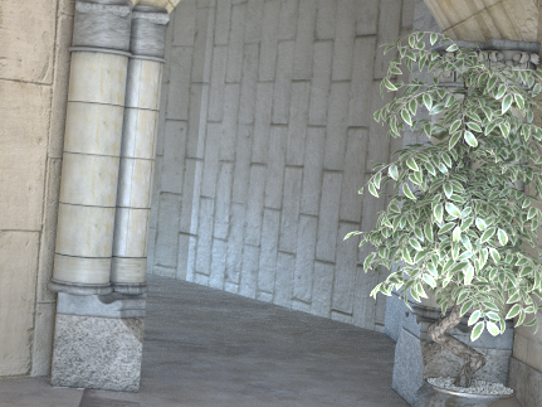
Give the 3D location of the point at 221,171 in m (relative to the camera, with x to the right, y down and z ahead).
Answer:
(-0.43, -0.27, 9.63)

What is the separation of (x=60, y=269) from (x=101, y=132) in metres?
0.64

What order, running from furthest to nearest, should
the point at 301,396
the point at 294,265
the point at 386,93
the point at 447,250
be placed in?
the point at 294,265, the point at 386,93, the point at 301,396, the point at 447,250

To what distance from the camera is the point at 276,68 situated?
9.04 metres

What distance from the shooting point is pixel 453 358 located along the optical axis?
17.0 feet

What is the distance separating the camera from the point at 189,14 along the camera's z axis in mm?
10124

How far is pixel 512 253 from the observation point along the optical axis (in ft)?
12.6

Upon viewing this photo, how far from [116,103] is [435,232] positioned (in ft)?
5.72

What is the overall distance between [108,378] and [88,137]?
3.57ft

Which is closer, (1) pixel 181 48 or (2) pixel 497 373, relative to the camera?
(2) pixel 497 373

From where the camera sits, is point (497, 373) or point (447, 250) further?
point (497, 373)

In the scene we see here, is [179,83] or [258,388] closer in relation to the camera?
[258,388]

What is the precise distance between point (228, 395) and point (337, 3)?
4093 millimetres

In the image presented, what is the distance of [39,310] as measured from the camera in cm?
515

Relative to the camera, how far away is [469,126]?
3.83m

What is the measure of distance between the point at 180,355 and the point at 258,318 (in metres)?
1.91

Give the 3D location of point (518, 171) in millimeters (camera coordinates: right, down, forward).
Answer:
(880, -113, 4056)

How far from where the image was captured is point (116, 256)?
5155 mm

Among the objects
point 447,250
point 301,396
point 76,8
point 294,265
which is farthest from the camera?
point 294,265

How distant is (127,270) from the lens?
5.17m

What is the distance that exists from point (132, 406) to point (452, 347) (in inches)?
55.7

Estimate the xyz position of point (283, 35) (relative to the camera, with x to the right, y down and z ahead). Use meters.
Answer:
(0.10, -1.35, 8.98)

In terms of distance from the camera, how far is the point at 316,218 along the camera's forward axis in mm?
8501
